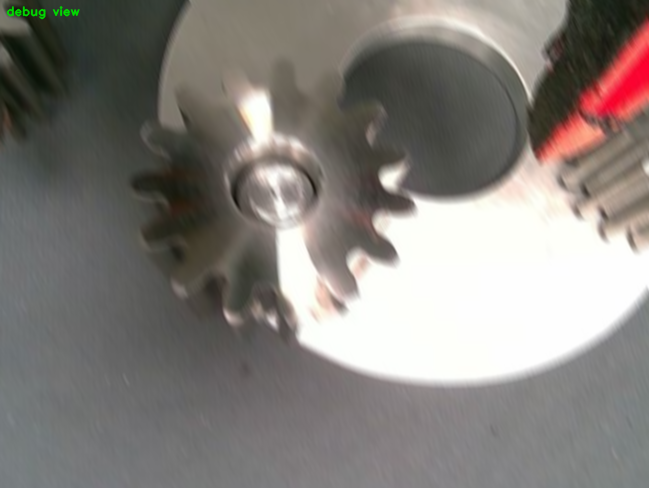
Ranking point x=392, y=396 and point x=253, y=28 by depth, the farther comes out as point x=253, y=28.
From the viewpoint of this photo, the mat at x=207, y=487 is 4.5 inches away.
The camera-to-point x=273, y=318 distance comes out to 4.7 inches.
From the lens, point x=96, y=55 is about 5.7 inches away.
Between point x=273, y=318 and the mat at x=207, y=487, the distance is 1.6 inches.
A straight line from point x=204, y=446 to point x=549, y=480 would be 3.1 inches long.
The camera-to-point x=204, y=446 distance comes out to 4.6 inches.
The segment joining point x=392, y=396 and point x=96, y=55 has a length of 4.5 inches.
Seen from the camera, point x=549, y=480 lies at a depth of 4.7 inches.
